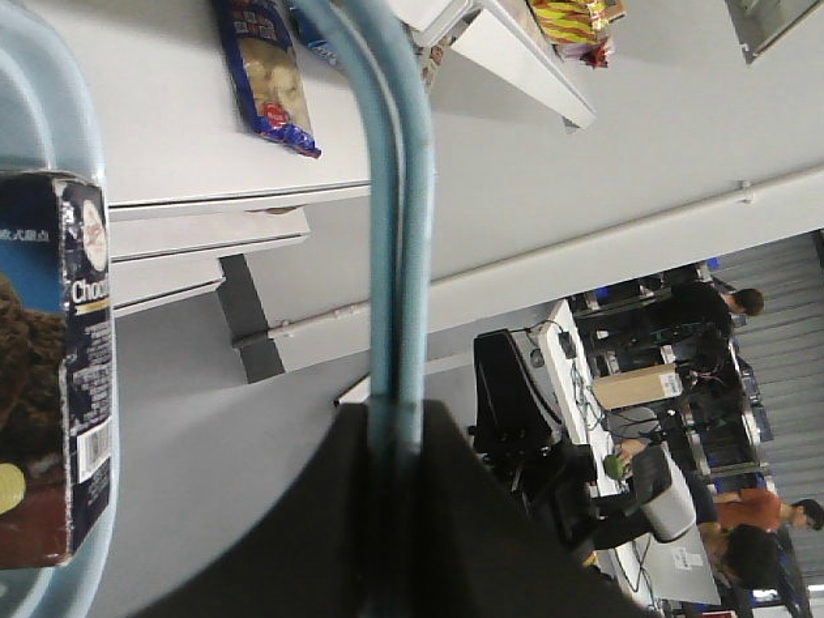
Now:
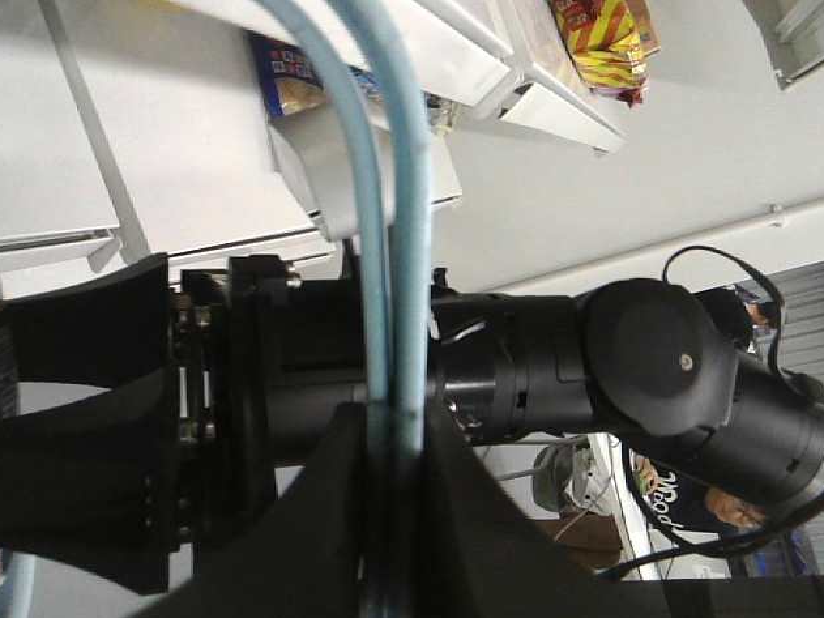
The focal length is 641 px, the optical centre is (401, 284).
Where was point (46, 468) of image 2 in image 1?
out of view
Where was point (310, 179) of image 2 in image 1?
moved
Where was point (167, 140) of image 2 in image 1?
[121, 90]
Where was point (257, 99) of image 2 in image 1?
[219, 58]
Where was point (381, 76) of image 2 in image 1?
moved
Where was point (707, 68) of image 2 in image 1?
[675, 45]
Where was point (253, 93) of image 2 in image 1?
[214, 51]
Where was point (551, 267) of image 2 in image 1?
[524, 246]
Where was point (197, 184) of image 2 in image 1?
[153, 137]
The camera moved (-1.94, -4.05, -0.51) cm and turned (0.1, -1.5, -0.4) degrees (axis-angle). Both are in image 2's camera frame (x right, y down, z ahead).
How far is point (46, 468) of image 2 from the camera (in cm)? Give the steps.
In image 1: out of view, so can't triangulate
Depth ≈ 15.9 cm
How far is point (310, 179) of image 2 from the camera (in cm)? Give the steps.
In image 1: it moved, so can't triangulate
Depth ≈ 18.6 cm
